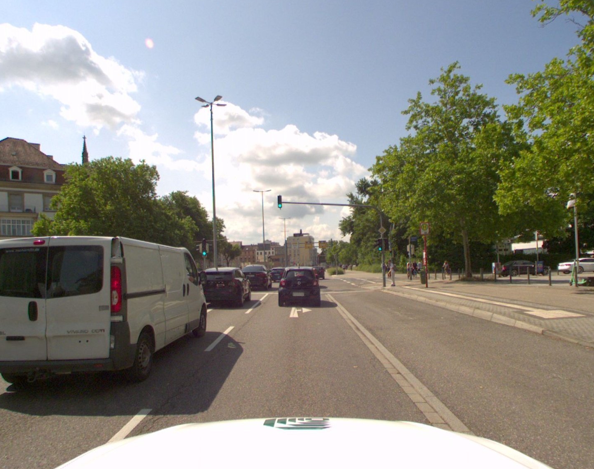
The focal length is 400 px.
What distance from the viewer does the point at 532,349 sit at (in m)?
6.28

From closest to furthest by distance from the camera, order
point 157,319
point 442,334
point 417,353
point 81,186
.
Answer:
point 157,319 < point 417,353 < point 442,334 < point 81,186

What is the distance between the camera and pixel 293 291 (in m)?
14.8

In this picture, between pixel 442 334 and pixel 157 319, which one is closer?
pixel 157 319

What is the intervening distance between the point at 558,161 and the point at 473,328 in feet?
26.7

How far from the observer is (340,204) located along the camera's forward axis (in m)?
27.4

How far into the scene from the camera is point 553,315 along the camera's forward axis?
8665 mm

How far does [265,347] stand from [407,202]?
17.8 m

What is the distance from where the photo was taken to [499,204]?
1444 centimetres

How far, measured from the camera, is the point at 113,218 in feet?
159

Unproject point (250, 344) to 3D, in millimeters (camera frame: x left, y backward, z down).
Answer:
(903, -7449, 2068)

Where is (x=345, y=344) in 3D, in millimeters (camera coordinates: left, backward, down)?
(-894, -7479, 2061)

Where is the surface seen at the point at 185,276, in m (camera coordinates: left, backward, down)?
(2.13, -7.55, 0.80)

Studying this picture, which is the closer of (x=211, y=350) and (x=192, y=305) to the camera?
(x=211, y=350)

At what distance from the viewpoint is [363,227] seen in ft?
211

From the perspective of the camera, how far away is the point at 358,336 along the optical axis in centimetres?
829

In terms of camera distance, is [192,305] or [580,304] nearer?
[192,305]

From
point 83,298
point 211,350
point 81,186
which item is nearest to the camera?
point 83,298

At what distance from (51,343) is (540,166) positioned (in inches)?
577

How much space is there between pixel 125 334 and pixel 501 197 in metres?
14.5

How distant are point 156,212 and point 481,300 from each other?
4795 centimetres

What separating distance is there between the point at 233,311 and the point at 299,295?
2873mm

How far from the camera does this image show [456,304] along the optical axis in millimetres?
11974
